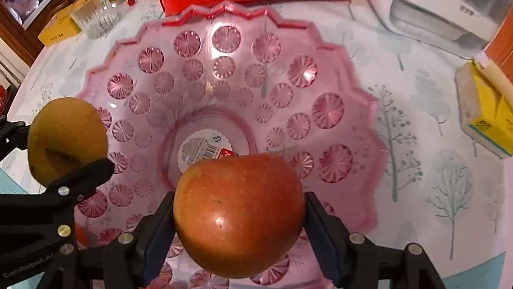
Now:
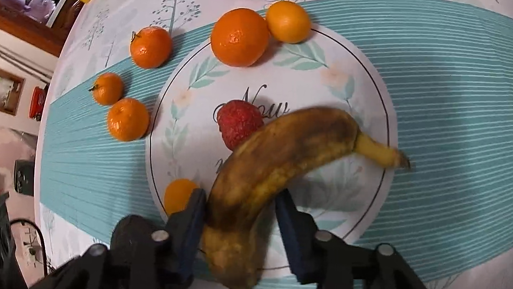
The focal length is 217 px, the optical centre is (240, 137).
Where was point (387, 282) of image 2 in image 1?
on the gripper
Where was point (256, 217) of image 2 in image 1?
out of view
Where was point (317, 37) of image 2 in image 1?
out of view
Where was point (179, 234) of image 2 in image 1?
on the gripper
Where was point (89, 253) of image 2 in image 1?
on the gripper
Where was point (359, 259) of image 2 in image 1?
on the gripper
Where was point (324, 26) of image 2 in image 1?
out of view
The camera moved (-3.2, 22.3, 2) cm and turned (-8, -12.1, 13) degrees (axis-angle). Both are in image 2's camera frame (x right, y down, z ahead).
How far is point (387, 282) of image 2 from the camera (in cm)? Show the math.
Same point in image 1: it moves with the camera, so can't triangulate
Estimated depth ≈ 4.9 cm
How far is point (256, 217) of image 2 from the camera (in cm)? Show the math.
Same point in image 1: out of view, so can't triangulate
Estimated depth ≈ 11.2 cm
